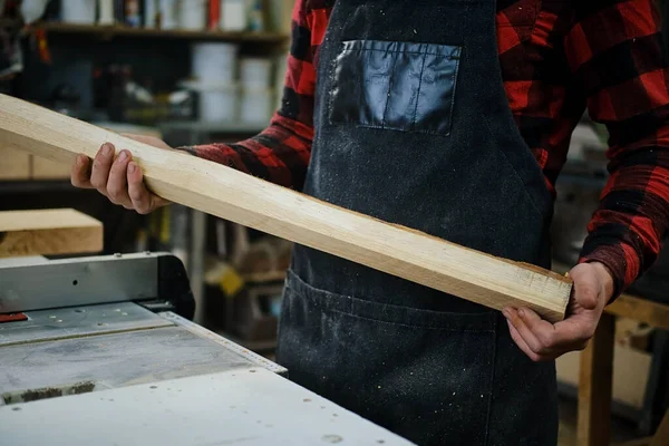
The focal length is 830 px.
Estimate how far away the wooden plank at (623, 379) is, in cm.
295.9
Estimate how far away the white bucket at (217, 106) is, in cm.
374.0
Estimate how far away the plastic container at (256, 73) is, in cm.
379.5
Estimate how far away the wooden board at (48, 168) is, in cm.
285.9
